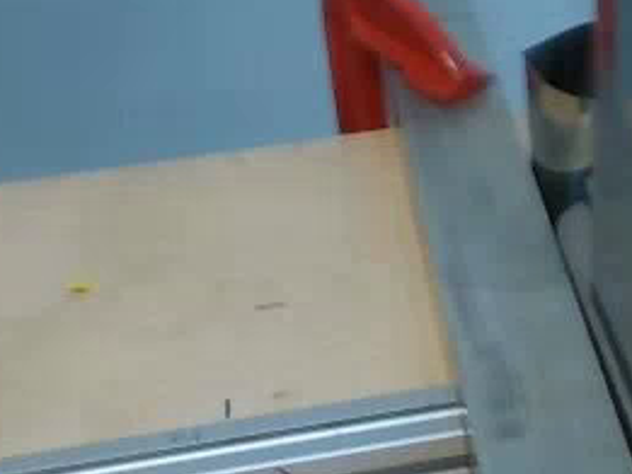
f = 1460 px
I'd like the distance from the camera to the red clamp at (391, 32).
About 70.2cm.
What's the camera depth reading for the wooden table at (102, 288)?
About 67.8cm.
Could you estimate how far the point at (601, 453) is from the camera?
About 47.2cm.
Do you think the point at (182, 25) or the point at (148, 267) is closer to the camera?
The point at (148, 267).
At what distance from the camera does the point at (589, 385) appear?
About 50.2cm.
